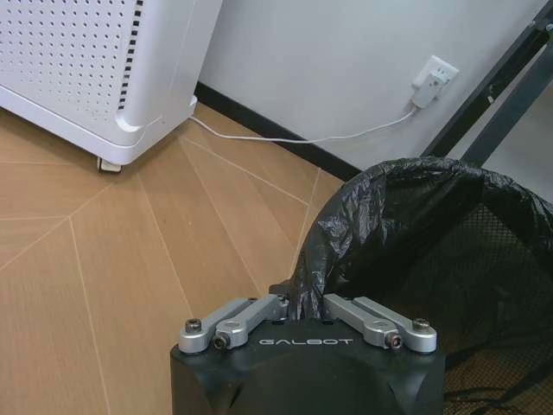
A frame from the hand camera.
The range from the camera to pixel (13, 202) is fifty-four centimetres.
Measured from the camera, pixel (34, 205) is fifty-six centimetres away.
Measured point to point, pixel (77, 368) and pixel (250, 233) are thirty-nine centimetres apart.
